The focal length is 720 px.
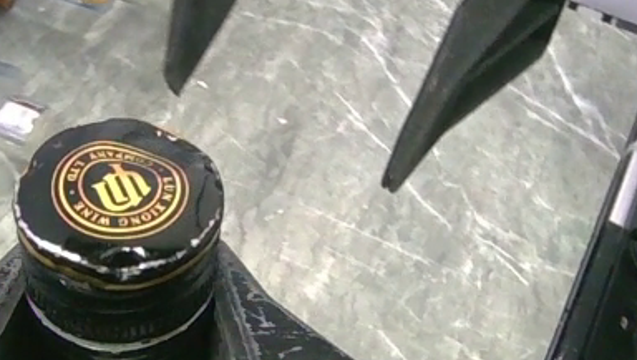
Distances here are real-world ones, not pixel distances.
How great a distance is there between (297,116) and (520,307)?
19.1cm

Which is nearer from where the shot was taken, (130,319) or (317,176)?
(130,319)

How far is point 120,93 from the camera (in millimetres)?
509

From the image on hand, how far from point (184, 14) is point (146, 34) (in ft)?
1.025

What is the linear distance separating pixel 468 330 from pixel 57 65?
0.338m

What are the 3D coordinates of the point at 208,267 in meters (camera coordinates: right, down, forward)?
(-0.016, 0.013, 0.103)

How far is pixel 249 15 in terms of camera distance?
587mm

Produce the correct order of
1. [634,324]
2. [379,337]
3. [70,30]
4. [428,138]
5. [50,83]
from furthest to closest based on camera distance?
[70,30] → [50,83] → [634,324] → [379,337] → [428,138]

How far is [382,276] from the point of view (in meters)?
0.458

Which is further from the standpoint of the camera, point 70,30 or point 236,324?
point 70,30

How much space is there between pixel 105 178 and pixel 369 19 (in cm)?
53.0

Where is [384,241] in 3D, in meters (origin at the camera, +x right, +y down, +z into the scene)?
(0.039, 0.039, 0.473)

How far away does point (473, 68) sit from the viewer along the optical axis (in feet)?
0.779

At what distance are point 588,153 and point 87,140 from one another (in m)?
0.502

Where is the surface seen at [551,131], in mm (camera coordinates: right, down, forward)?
(163, -35, 562)

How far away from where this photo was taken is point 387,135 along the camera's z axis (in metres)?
0.531

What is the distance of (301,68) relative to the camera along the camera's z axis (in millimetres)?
558

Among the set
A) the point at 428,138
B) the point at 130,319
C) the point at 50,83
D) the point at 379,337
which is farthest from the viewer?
the point at 50,83

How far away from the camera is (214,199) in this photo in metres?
0.102

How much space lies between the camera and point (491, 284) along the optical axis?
46.9 cm

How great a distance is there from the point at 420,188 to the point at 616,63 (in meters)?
0.224

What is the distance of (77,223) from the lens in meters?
0.094

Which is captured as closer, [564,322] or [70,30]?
[564,322]
